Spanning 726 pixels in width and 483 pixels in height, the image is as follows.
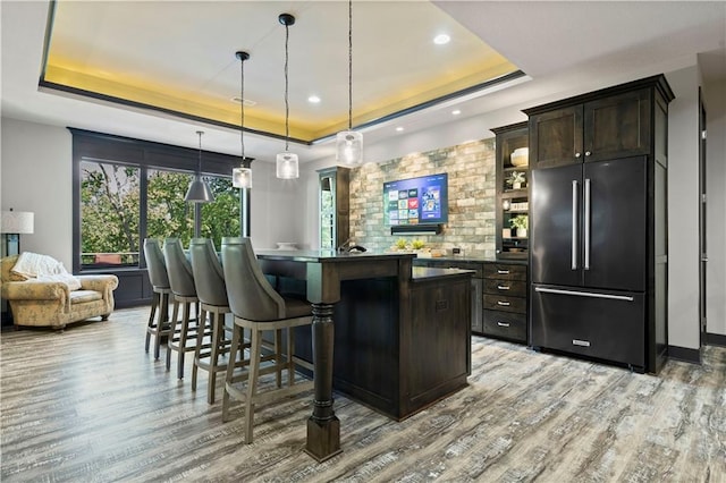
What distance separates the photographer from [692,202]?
3.58 meters

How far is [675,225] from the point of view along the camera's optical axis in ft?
12.1

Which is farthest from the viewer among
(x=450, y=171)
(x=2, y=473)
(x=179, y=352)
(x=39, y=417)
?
(x=450, y=171)

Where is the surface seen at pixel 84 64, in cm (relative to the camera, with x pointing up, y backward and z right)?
(202, -443, -317)

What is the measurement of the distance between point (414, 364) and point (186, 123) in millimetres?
4815

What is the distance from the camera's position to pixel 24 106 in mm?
4828

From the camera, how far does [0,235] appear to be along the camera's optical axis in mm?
5070

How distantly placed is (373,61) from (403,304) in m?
3.10

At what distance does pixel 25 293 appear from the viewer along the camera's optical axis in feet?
15.3

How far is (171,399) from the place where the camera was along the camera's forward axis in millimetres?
2740

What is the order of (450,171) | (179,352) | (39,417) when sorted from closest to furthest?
1. (39,417)
2. (179,352)
3. (450,171)

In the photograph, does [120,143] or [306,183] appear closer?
[120,143]

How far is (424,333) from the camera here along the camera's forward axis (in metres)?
2.60

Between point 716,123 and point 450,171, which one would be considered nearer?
point 716,123

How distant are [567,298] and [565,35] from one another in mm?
2306

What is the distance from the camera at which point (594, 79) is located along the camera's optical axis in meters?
4.03

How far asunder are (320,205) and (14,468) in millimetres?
6131

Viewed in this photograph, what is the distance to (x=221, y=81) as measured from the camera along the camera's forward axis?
4898 millimetres

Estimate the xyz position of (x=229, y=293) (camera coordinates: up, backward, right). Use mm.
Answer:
(-320, -2408, -826)

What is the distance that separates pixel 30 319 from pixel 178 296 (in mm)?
2806

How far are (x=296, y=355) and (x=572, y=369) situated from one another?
95.2 inches

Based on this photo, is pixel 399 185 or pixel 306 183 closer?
pixel 399 185

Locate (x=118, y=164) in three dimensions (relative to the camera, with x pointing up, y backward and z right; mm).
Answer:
(1260, -6398, -4024)
